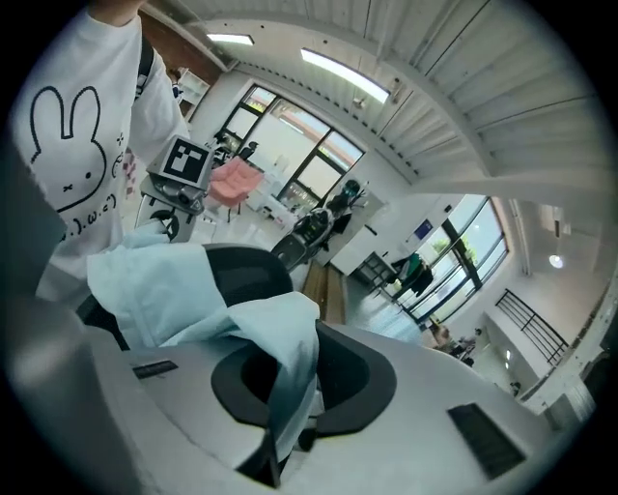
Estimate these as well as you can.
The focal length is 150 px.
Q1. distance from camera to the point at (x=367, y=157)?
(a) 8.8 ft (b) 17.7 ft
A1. a

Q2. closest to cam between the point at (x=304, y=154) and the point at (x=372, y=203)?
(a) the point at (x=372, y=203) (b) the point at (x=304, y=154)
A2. a

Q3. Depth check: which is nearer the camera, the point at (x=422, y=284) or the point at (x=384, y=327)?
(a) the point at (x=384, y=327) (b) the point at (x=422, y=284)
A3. a

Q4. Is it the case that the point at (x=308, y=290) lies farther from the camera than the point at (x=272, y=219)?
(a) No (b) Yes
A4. a

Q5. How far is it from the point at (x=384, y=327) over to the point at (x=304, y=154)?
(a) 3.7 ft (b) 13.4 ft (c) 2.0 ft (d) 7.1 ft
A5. b

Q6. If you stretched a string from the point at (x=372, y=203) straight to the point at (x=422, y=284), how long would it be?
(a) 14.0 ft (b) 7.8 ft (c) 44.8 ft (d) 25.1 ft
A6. b

